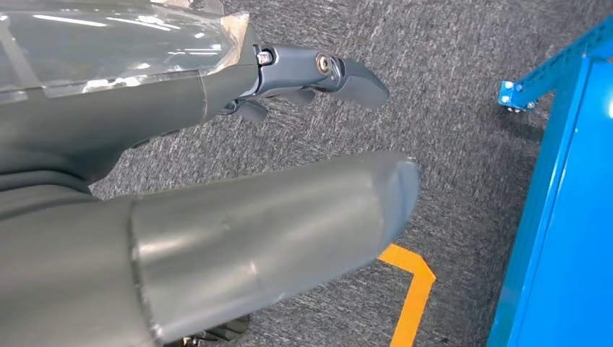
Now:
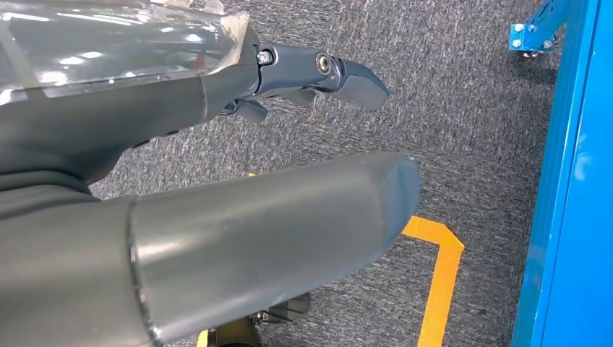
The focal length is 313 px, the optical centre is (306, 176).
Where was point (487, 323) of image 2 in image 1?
out of view
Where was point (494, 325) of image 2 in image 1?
out of view
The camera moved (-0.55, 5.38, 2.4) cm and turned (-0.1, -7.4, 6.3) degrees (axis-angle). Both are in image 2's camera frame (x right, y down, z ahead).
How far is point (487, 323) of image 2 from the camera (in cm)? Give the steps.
Match in image 1: out of view, so can't triangulate
Estimated depth ≈ 47.8 cm
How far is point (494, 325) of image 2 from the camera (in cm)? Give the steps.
Match in image 1: out of view, so can't triangulate
Estimated depth ≈ 47.7 cm
